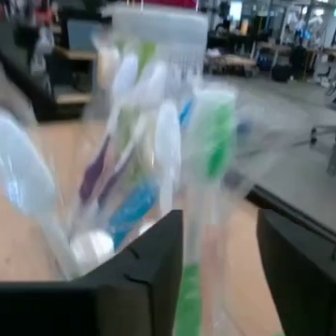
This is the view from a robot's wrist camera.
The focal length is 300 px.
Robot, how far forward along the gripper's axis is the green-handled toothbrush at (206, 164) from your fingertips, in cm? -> approx. 4.4 centimetres
